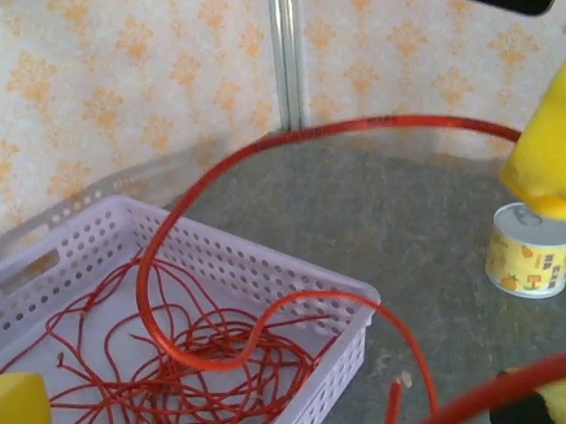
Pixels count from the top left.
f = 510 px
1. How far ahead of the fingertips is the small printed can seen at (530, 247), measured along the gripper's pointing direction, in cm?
33.4 cm
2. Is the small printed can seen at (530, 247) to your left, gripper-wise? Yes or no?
No
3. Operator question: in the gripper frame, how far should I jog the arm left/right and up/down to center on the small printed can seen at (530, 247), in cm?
Right 24.3 cm, down 15.8 cm
